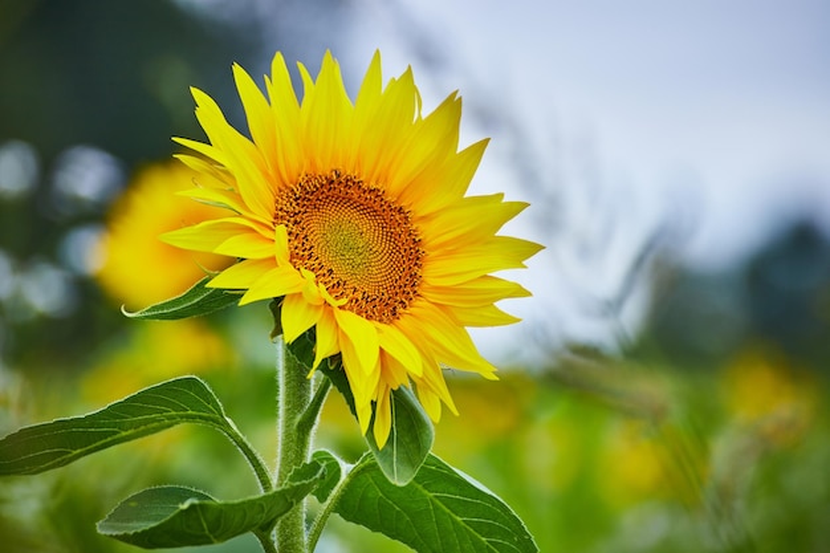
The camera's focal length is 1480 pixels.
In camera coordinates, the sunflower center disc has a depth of 61.6 centimeters.
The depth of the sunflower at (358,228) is 62.0 centimeters.
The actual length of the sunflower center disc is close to 6.7 centimeters.
